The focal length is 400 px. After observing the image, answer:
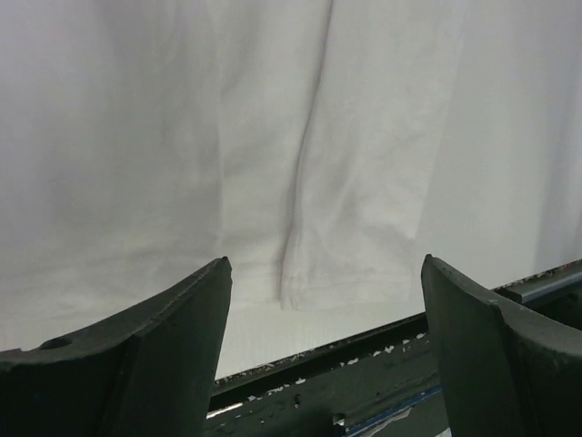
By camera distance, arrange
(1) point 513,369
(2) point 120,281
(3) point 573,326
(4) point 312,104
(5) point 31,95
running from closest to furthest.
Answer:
(1) point 513,369 → (5) point 31,95 → (2) point 120,281 → (4) point 312,104 → (3) point 573,326

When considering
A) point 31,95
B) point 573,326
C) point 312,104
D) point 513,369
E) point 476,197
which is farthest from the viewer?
point 573,326

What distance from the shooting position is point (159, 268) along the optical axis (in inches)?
7.43

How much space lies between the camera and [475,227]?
11.75 inches

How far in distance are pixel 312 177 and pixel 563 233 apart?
1.029 ft

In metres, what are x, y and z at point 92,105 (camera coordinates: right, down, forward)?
(-0.076, -0.044, 0.160)

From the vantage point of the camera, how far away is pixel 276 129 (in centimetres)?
19.8

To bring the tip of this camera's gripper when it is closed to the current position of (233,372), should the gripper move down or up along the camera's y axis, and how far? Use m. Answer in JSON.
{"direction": "down", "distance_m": 0.067}

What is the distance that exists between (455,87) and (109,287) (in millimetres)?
231

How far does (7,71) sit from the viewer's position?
0.146m

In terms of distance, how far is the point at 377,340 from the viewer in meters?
0.278

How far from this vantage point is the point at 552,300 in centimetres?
38.1

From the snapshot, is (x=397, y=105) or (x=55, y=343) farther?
(x=397, y=105)

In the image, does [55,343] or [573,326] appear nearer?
[55,343]

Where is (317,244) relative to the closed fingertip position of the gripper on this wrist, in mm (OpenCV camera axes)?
(2, -4, 77)

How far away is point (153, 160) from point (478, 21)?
22.1cm

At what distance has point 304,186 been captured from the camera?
0.697 ft

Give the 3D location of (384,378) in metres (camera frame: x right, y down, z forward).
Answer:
(0.070, 0.120, 0.289)

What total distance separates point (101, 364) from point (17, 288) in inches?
4.83

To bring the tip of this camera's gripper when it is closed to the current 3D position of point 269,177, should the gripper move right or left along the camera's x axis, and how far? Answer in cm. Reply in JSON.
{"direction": "left", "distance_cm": 2.4}

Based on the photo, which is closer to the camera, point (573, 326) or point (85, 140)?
point (85, 140)

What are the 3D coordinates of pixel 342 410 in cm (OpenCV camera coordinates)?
(3.7, 13.6, 27.5)

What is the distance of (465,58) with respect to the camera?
24.8cm

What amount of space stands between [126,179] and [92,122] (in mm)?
25

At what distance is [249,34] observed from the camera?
0.181 meters

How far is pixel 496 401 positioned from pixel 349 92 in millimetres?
171

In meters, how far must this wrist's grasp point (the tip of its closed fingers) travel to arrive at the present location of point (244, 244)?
0.068
